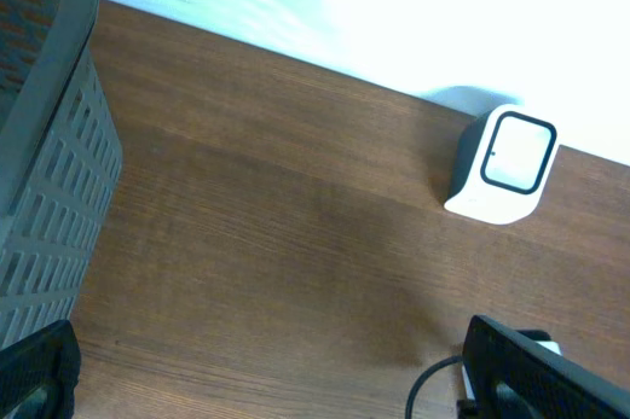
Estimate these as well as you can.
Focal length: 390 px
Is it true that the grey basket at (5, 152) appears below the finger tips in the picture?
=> No.
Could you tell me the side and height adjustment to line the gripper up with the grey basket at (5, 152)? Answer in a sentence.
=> For a straight-on approach to the grey basket at (5, 152), shift the end effector 12.0 centimeters left and 1.6 centimeters up.
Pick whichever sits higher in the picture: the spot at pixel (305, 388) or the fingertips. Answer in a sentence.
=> In the picture, the fingertips appear higher than the spot at pixel (305, 388).
